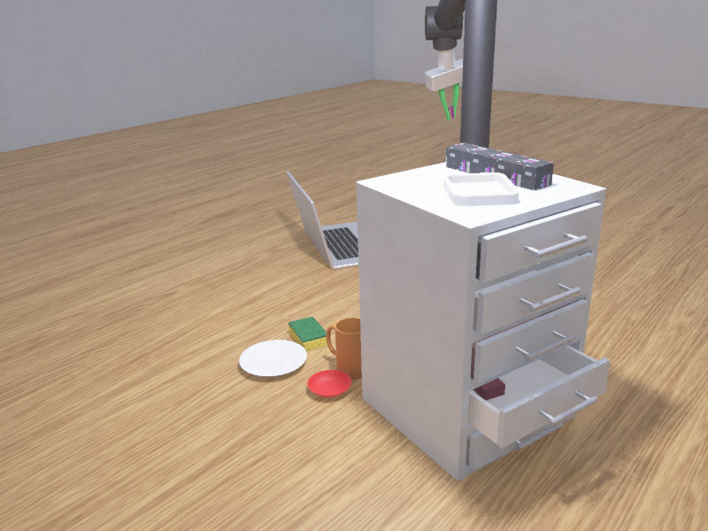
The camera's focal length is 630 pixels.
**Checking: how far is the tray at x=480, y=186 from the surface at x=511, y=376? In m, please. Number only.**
0.37

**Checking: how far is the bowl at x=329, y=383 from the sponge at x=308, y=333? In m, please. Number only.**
0.18

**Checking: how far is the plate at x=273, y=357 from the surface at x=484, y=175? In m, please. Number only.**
0.67

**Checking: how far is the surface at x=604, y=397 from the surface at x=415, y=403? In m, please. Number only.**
0.43

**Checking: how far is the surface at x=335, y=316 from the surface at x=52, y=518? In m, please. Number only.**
0.81

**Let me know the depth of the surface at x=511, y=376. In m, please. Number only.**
1.19

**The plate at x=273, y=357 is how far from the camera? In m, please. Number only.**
1.47

